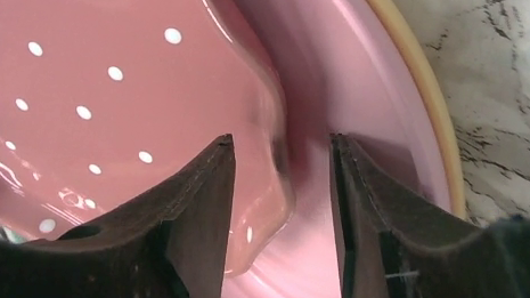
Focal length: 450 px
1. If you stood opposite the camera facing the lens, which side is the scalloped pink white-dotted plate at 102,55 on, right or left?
right
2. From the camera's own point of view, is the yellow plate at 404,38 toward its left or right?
right
